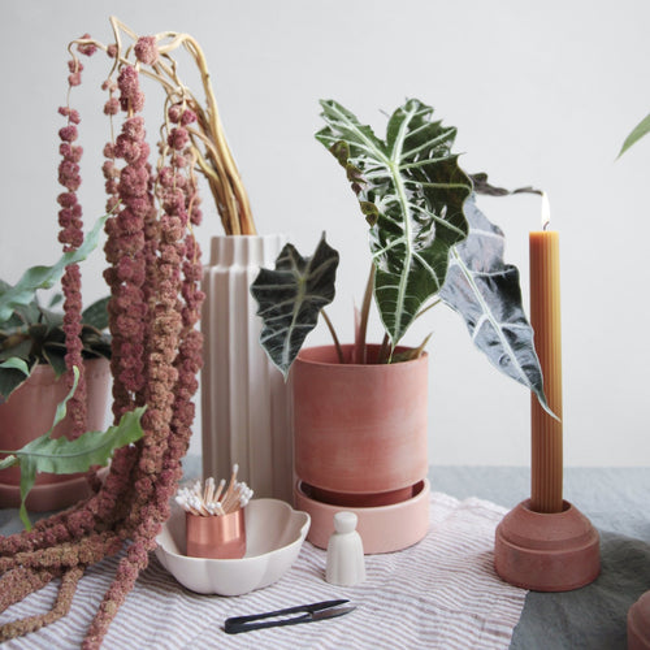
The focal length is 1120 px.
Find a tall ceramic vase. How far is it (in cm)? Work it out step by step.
Location: (243, 373)
Edges: (230, 235), (259, 495)
Apparent size = √((259 - 230)² + (495 - 235)²) = 262 px
Real size ≈ 27.4 cm
Distance from the camera = focal length × real size / apparent size = 1120 × 27.4 / 262 = 117.1 cm
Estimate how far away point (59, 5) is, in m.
1.541
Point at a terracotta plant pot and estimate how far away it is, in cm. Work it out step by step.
Location: (362, 445)
Edges: (343, 346), (382, 551)
Apparent size = √((382 - 343)² + (551 - 346)²) = 209 px
Real size ≈ 20.2 cm
Distance from the camera = focal length × real size / apparent size = 1120 × 20.2 / 209 = 108.2 cm
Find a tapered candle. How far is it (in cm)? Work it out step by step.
Location: (550, 367)
Edges: (545, 195), (547, 510)
Apparent size = √((547 - 545)² + (510 - 195)²) = 315 px
Real size ≈ 28.7 cm
Distance from the camera = focal length × real size / apparent size = 1120 × 28.7 / 315 = 102.0 cm
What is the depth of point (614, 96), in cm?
153.2
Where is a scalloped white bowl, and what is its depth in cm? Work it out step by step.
Location: (258, 560)
Edges: (165, 567), (308, 529)
Apparent size = √((308 - 165)² + (567 - 529)²) = 148 px
Real size ≈ 13.3 cm
Distance from the camera = focal length × real size / apparent size = 1120 × 13.3 / 148 = 100.6 cm
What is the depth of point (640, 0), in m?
1.501
